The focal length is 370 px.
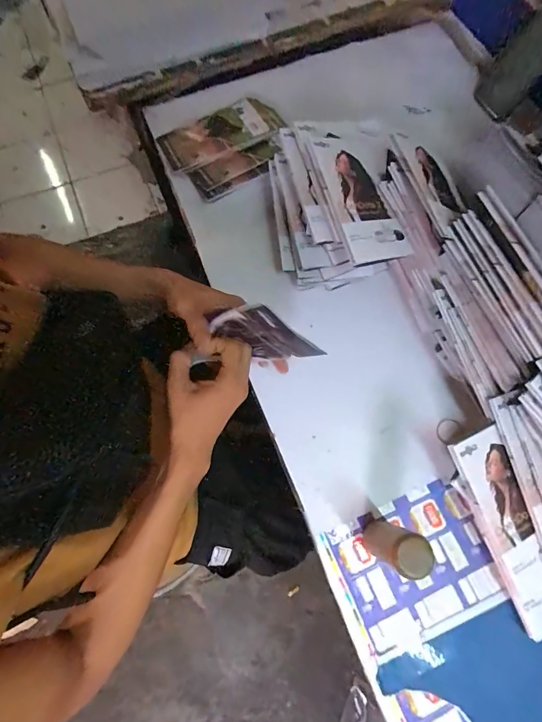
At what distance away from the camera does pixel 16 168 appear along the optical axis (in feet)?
5.561

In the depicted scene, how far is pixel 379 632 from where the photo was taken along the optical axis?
417 millimetres

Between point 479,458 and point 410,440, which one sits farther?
point 410,440

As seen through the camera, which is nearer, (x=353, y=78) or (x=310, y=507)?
(x=310, y=507)

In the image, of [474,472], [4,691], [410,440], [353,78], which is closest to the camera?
[4,691]

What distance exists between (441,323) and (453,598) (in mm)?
336

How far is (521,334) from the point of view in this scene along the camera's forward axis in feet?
1.322

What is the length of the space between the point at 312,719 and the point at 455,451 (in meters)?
1.047

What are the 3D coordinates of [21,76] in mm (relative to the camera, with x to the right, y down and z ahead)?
(-1328, -1511, 1969)

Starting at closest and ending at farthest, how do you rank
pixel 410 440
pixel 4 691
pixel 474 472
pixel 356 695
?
pixel 4 691
pixel 474 472
pixel 410 440
pixel 356 695

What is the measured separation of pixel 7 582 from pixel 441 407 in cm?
47.7

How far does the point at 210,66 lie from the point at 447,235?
540 mm

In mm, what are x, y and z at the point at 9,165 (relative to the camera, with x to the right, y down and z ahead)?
(-1204, -900, 1704)

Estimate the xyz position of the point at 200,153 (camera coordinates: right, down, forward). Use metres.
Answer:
(-0.114, -0.339, 0.603)

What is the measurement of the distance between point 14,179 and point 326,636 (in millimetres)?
2212

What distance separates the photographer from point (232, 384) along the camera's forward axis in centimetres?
37.2

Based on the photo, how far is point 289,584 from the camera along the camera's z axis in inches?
43.82

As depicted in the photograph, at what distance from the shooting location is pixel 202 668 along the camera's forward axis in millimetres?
1071

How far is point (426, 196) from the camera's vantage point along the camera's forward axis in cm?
45.5

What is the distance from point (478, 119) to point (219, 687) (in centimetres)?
147.9

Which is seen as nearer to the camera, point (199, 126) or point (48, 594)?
point (48, 594)

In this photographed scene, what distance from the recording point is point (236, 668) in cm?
106.4

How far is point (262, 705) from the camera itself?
103.1 cm
